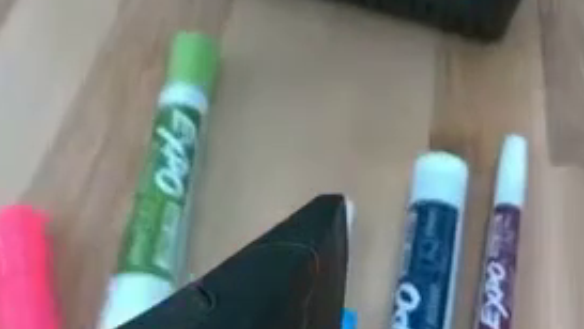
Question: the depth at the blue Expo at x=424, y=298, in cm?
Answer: Roughly 19.5 centimetres

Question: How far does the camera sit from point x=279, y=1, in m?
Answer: Roughly 0.301 metres

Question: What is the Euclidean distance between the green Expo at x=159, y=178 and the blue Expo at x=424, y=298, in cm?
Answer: Roughly 9.0 centimetres

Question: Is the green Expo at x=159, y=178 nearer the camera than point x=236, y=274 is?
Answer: No

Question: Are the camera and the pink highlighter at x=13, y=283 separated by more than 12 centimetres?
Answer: Yes

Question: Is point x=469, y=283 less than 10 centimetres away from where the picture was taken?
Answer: No

